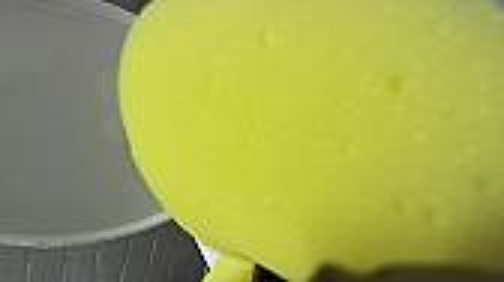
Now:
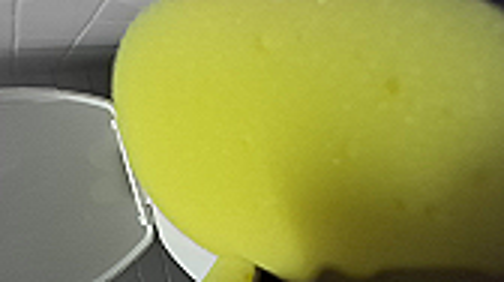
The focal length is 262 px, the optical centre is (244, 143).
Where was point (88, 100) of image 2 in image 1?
hidden
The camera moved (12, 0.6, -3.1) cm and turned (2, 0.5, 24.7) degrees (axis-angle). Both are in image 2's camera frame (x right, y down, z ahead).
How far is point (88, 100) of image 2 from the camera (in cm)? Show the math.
Same point in image 1: hidden, so can't triangulate
Depth by eye ~ 47.6 cm
